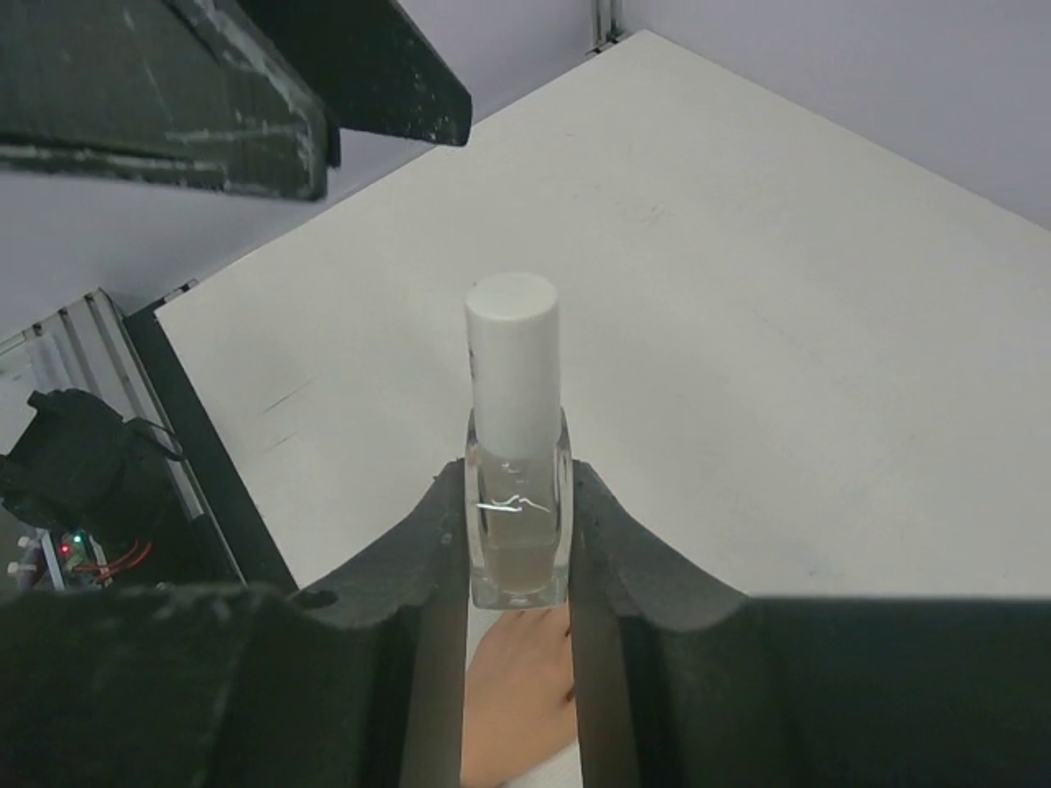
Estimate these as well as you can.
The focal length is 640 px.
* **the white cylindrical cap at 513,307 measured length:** 3.3 centimetres
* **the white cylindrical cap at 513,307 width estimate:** 1.5 centimetres
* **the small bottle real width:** 2.0 centimetres
